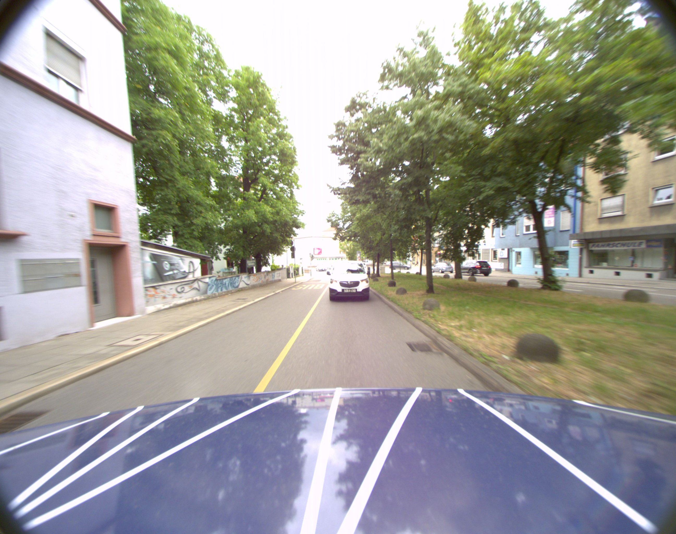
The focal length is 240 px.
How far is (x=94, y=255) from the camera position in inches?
264

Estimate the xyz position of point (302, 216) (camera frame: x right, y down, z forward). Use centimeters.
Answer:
(-309, -453, 2023)

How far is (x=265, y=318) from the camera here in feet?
26.4

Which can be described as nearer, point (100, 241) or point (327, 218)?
point (100, 241)

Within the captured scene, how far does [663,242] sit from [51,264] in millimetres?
26564

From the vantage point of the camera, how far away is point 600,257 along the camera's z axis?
17783 millimetres

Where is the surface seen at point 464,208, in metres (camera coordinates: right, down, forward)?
(5.59, -2.73, 10.63)

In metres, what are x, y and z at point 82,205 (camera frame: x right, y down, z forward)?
(-6.52, -1.64, 6.03)

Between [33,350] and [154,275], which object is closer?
[33,350]

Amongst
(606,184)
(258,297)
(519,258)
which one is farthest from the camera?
(519,258)

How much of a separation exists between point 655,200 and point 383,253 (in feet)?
58.1

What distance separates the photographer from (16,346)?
4765 millimetres

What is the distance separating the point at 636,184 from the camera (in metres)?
14.8

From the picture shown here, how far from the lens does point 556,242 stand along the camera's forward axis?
2035 centimetres

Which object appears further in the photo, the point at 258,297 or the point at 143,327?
the point at 258,297

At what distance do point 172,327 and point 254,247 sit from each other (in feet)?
53.7

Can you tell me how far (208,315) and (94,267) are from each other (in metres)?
3.29

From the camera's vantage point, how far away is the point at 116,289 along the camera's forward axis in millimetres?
7151

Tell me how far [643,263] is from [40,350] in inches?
1094

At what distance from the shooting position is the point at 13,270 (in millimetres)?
4733

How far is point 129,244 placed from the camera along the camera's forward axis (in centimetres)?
735

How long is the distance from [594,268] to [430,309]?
760 inches

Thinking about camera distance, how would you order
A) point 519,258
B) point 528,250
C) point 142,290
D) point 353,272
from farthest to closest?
1. point 519,258
2. point 528,250
3. point 353,272
4. point 142,290
